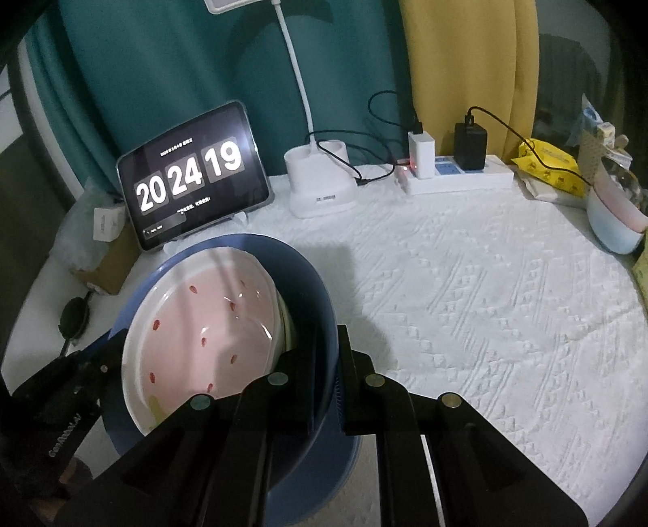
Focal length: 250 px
point (x=451, y=231) depth (from camera): 27.0 cm
distance from point (x=451, y=231) to point (x=276, y=318): 24.9 cm
point (x=229, y=441) depth estimate: 5.1 cm
camera range to point (x=389, y=60): 27.6 cm
closer to camera (point (x=439, y=300) vs point (x=501, y=228)): Point (x=439, y=300)
point (x=524, y=219) z distance from camera: 25.4 cm
point (x=229, y=441) / point (x=524, y=219) distance: 38.1 cm
point (x=276, y=318) distance from viewpoint: 10.7 cm
